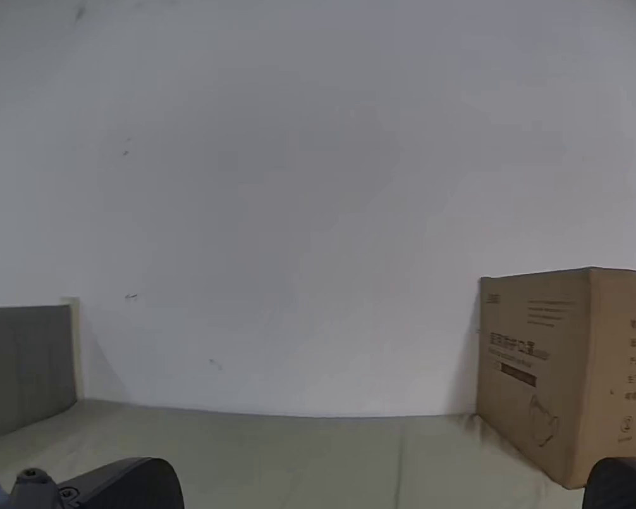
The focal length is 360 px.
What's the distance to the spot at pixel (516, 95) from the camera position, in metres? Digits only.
1.255
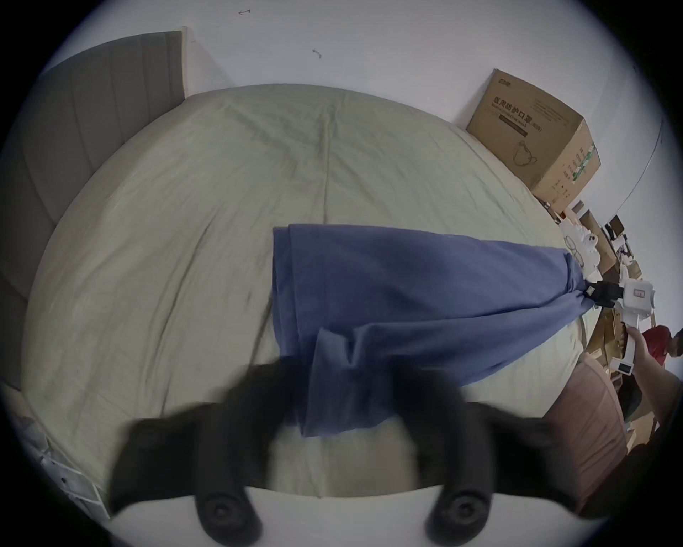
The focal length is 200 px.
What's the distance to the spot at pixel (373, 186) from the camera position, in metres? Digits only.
0.235
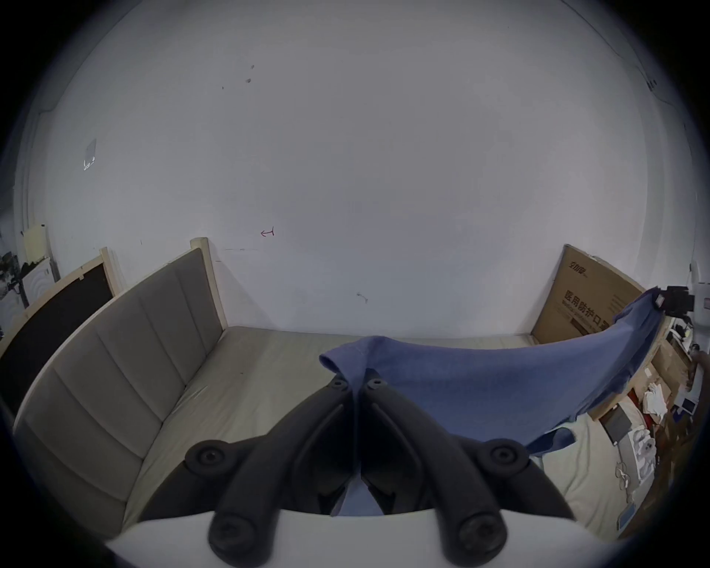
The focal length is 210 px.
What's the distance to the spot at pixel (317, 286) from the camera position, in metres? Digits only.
0.742
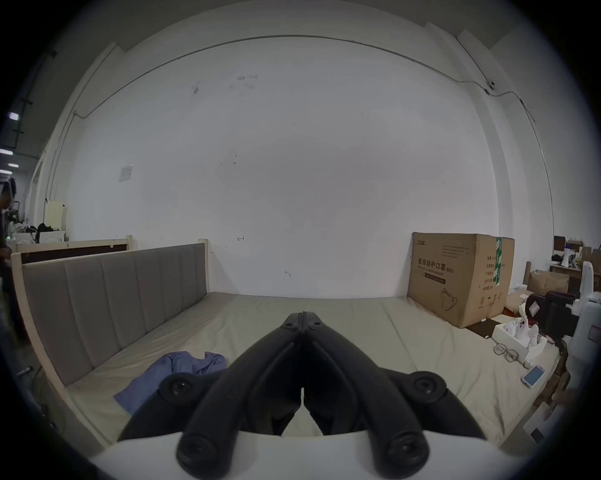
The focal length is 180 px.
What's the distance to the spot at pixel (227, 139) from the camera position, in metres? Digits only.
1.148
